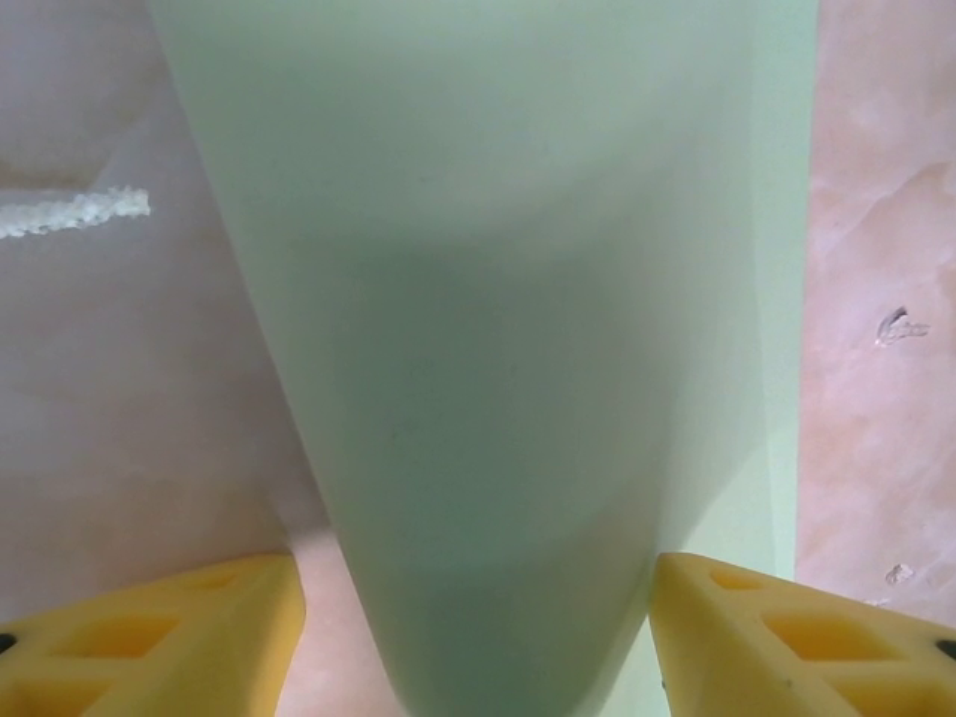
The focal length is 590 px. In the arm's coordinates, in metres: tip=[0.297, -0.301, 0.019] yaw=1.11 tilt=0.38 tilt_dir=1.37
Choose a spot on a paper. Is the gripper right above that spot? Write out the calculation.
Paper: pixel (493, 299)
Going straight down, the gripper lands at: (465, 563)
Gap right in the picture ≈ 0.005 m
Gap up in the picture ≈ 0.045 m
Picture right, in the arm's axes = (cos(yaw), sin(yaw)) = (cos(1.11), sin(1.11)) = (0.445, 0.896)
Picture up, in the arm's axes = (-sin(yaw), cos(yaw)) = (-0.896, 0.445)
Move = gap right × picture right + gap up × picture up = 0.005 × (0.445, 0.896) + 0.045 × (-0.896, 0.445) = (-0.038, 0.025) m
Goal = tip + move = (0.297, -0.301) + (-0.038, 0.025) = (0.259, -0.276) m
Distance to move = √((-0.038)² + 0.025²) = 0.045 m
Lined up (within 0.02 m)? 0.045 ≥ 0.02, so no
